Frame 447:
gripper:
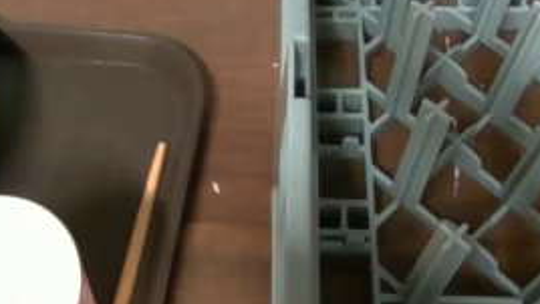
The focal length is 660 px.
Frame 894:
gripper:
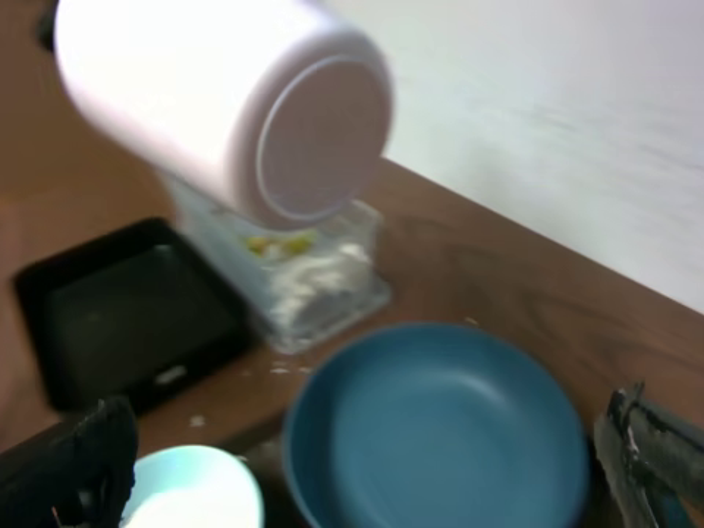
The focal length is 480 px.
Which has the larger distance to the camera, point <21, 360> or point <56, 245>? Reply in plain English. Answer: Point <56, 245>.
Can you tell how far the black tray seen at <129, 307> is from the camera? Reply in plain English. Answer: The black tray seen at <129, 307> sits about 54.6 centimeters away.
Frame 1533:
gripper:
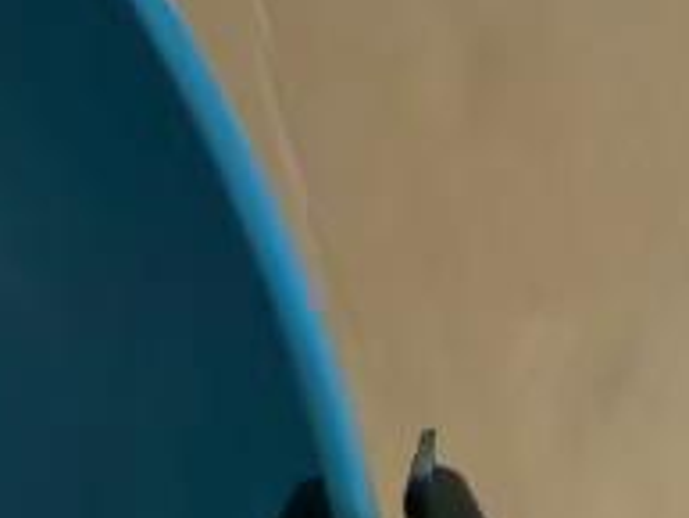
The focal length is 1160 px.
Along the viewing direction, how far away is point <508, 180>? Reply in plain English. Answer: About 37.8 centimeters from the camera.
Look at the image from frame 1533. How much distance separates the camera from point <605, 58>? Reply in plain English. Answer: 36.0 centimeters.
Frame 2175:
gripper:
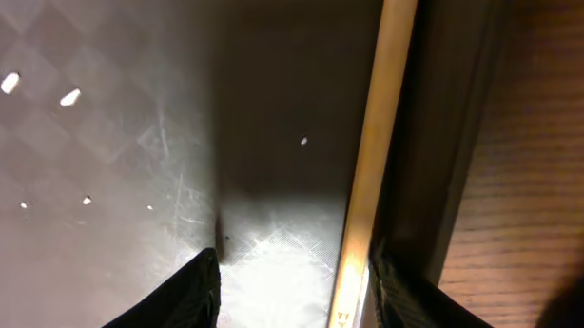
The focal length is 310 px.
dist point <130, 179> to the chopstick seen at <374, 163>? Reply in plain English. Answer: Best guess: 7.2 centimeters.
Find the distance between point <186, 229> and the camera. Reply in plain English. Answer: 9.8 centimeters.
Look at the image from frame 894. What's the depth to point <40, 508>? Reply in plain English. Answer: The camera is 7.0 centimeters from point <40, 508>.
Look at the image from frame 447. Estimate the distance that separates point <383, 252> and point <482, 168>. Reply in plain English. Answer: Close to 6.8 centimeters.
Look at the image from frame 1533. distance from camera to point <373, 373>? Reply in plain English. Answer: The depth is 40.8 centimeters.
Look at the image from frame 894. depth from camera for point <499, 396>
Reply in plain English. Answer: Estimated at 38.1 centimeters.
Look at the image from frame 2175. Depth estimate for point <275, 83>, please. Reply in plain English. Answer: 8.3 centimeters from the camera.
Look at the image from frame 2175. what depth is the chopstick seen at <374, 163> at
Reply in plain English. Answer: Approximately 8.8 centimeters.
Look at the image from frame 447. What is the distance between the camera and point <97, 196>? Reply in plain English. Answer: Looks like 34.1 centimeters.
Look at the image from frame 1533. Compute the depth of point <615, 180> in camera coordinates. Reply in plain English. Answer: It's roughly 36.6 centimeters from the lens.
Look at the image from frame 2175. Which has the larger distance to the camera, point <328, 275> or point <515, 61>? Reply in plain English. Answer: Point <328, 275> lies farther out.
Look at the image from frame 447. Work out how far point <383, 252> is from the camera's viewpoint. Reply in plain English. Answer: Point <383, 252> sits about 31.5 centimeters away.
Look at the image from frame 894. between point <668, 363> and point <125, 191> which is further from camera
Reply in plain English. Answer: That would be point <125, 191>.
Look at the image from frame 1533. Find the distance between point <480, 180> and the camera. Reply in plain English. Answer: Around 38.1 centimeters.
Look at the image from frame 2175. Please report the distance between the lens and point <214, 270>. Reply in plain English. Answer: Somewhere near 9.4 centimeters.
